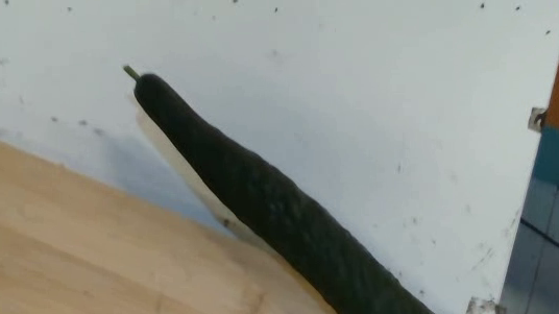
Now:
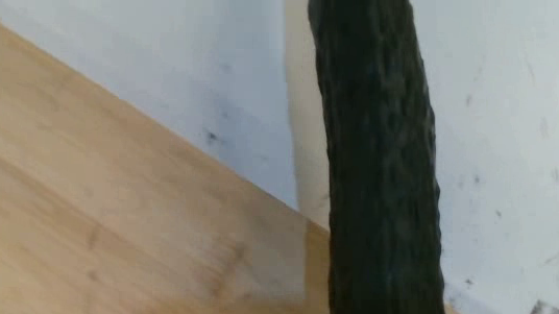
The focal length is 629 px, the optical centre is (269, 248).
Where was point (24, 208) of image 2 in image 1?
[108, 293]
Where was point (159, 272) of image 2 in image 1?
out of view
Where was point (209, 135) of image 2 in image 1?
[224, 220]
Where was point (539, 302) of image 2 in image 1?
[473, 297]
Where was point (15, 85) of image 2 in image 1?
[87, 210]
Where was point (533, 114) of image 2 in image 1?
[444, 169]
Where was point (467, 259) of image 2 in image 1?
[418, 276]
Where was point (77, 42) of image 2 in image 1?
[120, 172]
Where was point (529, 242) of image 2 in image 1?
[458, 258]
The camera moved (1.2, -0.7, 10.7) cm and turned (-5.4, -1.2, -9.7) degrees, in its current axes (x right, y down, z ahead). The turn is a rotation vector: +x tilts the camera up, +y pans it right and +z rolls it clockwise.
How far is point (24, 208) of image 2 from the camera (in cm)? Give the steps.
Same point in image 1: (108, 293)
Lens distortion: small
Without the rotation = (108, 293) rotated by (5.4, 1.2, 9.7) degrees = (122, 207)
Disparity in x = 122 - 24 = 98 px
Pixels from centre = 122 - 269 = -147 px
Depth = (focal length * move right - pixels from centre * move ahead) / disparity = (629 * 1.2 - (-147) * 10.7) / 98 = (754.8 - (-1572.9)) / 98 = 2327.7 / 98 = 23.8 cm
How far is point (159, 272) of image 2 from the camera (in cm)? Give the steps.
Same point in image 1: out of view, so can't triangulate
Depth ~ 23.8 cm
